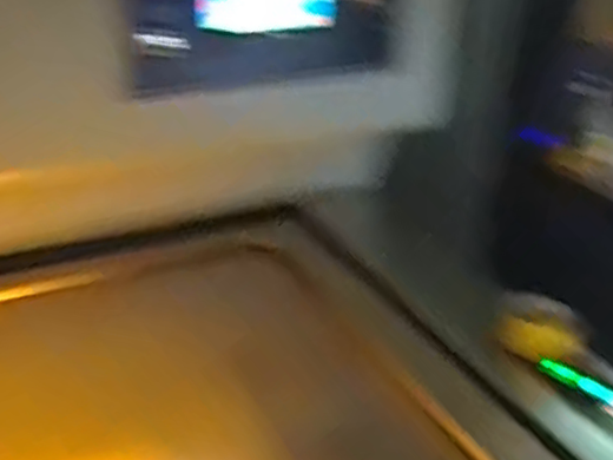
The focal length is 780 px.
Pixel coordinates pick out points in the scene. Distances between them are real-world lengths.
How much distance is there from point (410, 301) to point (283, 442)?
398mm

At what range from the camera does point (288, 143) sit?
128.5 centimetres

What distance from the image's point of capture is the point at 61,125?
100.8 cm

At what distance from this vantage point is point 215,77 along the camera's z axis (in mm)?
1104

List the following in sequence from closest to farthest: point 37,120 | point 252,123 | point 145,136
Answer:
point 37,120
point 145,136
point 252,123

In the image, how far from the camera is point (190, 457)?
1530 millimetres

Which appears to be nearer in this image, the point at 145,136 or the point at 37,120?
the point at 37,120

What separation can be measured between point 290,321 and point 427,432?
1.474 feet

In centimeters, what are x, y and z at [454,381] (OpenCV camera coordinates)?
(33.9, 34.1, 176.5)

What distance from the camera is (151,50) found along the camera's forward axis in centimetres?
104.3

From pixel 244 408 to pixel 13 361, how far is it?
1.612ft

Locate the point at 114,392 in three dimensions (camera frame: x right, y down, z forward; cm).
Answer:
(-32.6, 27.7, 140.4)

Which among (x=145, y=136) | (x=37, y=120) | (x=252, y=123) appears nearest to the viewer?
(x=37, y=120)

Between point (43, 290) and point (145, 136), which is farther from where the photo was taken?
point (43, 290)

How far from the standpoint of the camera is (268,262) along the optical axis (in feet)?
4.899

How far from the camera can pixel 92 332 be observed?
134.2 centimetres

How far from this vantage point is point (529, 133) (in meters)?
1.679

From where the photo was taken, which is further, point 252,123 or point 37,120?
point 252,123

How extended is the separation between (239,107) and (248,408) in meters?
0.698

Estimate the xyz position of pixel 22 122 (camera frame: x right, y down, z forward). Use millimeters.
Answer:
(-340, -132, 975)

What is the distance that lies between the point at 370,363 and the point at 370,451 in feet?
0.647

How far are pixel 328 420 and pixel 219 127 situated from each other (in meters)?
0.788

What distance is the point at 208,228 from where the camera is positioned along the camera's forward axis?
4.510ft
